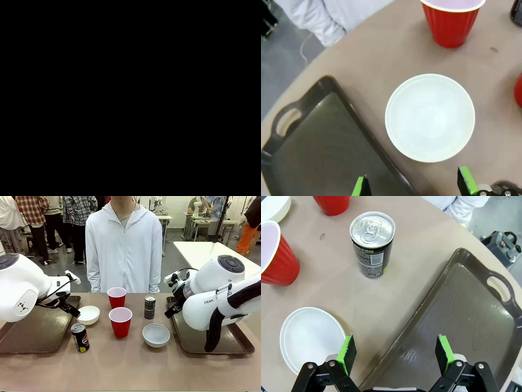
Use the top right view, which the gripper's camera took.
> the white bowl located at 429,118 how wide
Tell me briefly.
The real width of the white bowl located at 429,118 is roughly 11.1 cm.
